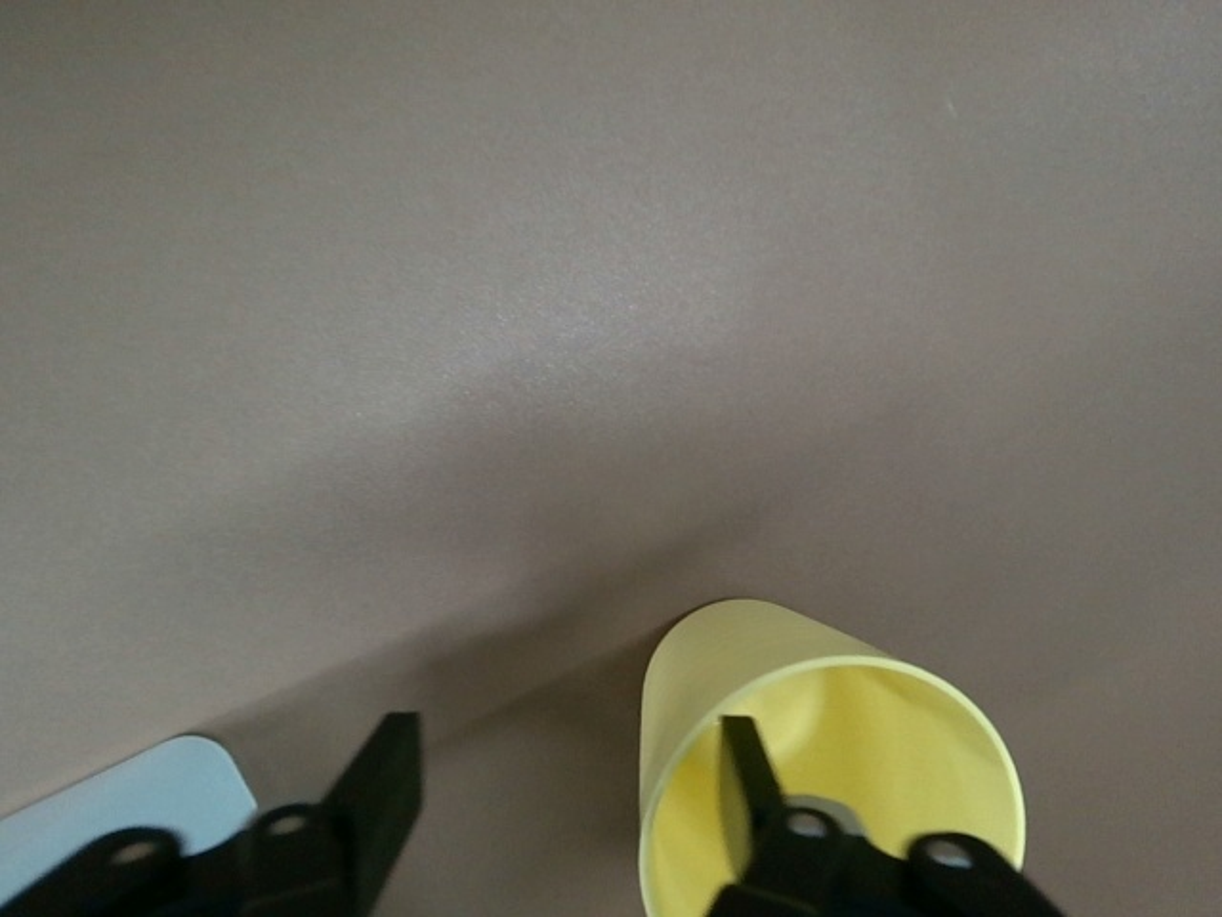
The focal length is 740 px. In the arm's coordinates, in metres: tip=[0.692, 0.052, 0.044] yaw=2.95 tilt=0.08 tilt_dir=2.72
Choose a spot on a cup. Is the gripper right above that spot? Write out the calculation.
Cup: pixel (821, 747)
Going straight down, the gripper lands at: (567, 659)
Error right in the picture ≈ 0.072 m
Error up in the picture ≈ -0.025 m
Picture right, in the arm's axes = (cos(yaw), sin(yaw)) = (cos(2.95), sin(2.95)) = (-0.982, 0.190)
Picture up, in the arm's axes = (-sin(yaw), cos(yaw)) = (-0.190, -0.982)
Move = error right × picture right + error up × picture up = 0.072 × (-0.982, 0.190) + (-0.025) × (-0.190, -0.982) = (-0.066, 0.038) m
Target = tip + move = (0.692, 0.052) + (-0.066, 0.038) = (0.626, 0.090) m
Length of the move = √((-0.066)² + 0.038²) = 0.076 m
Lined up (within 0.02 m)? 0.076 ≥ 0.02, so no
